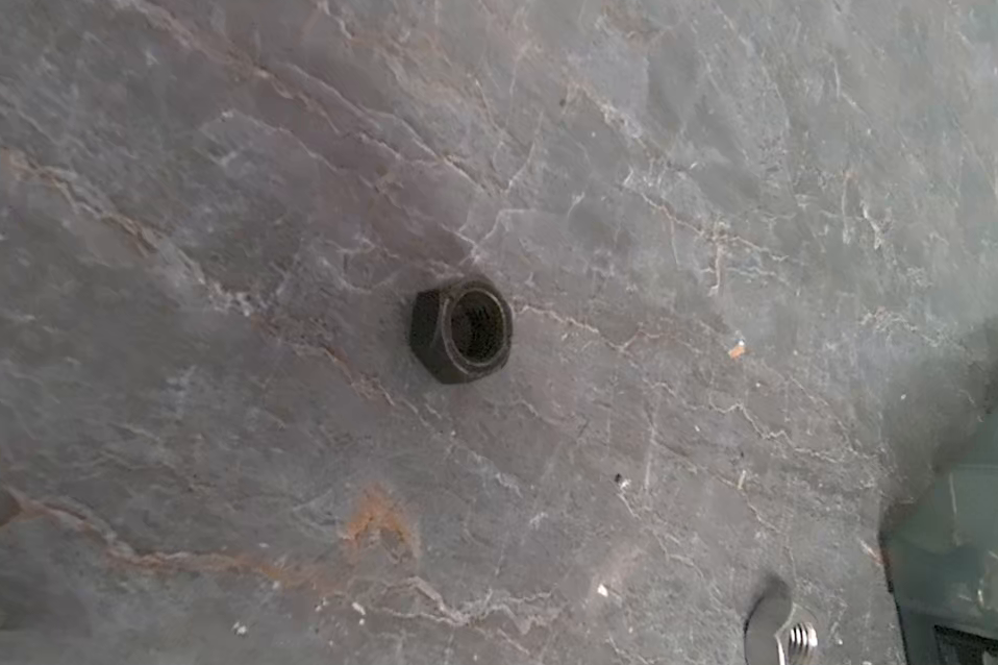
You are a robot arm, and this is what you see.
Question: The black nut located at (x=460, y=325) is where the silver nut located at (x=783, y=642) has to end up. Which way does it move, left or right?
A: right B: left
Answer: B

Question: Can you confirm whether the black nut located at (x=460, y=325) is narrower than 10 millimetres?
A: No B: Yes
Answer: A

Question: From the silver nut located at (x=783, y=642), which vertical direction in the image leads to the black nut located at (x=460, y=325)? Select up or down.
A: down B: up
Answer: B

